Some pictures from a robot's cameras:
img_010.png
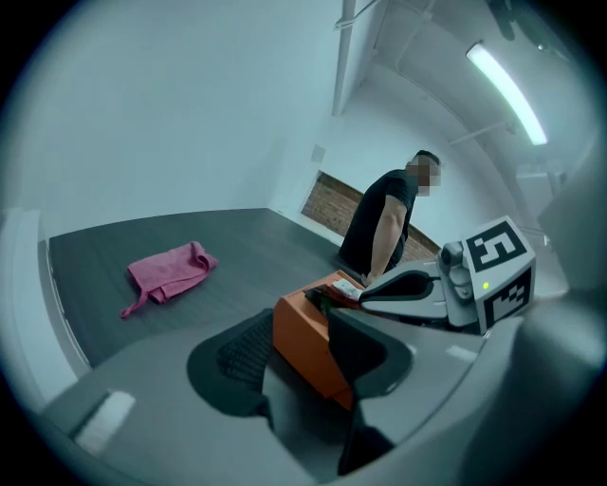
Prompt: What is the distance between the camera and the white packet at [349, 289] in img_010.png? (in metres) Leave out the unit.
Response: 0.277

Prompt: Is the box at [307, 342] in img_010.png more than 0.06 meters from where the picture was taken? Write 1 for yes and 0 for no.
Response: 1

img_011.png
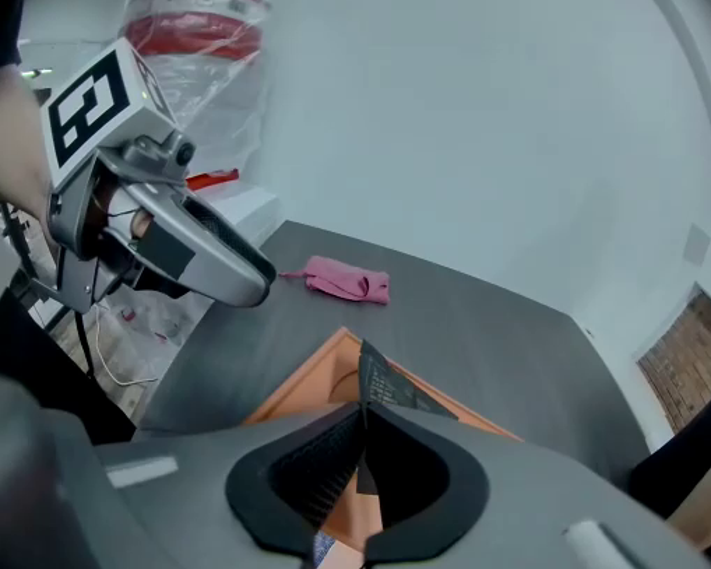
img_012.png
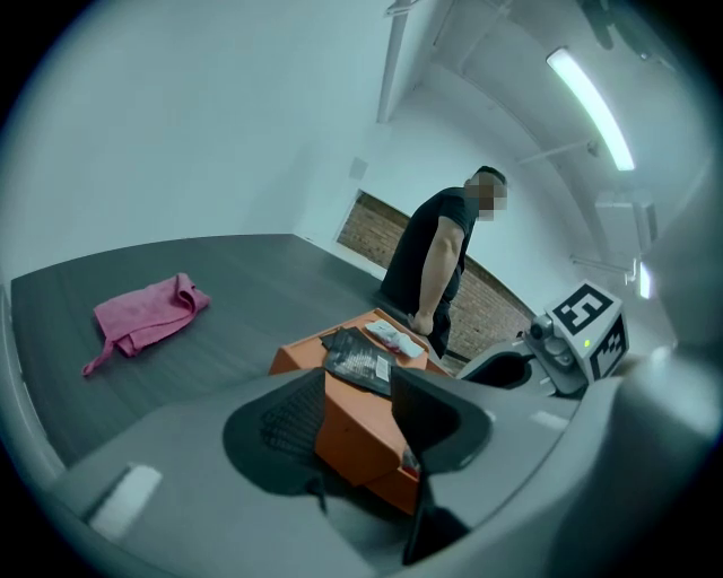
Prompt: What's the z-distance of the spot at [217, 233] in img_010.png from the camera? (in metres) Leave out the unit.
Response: 0.394

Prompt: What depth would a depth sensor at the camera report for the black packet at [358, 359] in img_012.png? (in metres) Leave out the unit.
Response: 0.184

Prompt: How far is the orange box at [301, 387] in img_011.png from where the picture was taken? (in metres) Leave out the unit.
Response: 0.145

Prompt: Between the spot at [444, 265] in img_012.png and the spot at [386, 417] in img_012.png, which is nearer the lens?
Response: spot at [386, 417] in img_012.png

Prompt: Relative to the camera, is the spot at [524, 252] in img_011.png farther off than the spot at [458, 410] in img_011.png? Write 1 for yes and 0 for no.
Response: 1

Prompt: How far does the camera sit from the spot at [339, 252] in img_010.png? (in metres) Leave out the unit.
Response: 0.893

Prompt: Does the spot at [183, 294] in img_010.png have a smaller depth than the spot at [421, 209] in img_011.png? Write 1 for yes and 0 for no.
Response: 1

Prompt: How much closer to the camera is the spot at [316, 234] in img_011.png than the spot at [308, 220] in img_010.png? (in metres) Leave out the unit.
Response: 1.059

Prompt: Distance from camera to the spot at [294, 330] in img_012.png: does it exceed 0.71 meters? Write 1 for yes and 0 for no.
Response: 0

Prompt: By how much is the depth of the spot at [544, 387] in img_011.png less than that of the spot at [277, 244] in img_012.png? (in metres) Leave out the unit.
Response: 0.386

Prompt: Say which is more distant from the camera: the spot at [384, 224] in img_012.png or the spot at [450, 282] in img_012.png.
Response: spot at [384, 224] in img_012.png

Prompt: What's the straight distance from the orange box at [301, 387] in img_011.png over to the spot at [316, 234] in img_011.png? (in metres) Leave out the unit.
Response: 0.430

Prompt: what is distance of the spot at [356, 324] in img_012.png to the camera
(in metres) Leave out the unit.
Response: 0.258

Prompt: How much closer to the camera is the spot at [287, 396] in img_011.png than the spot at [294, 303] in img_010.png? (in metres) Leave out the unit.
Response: 0.051

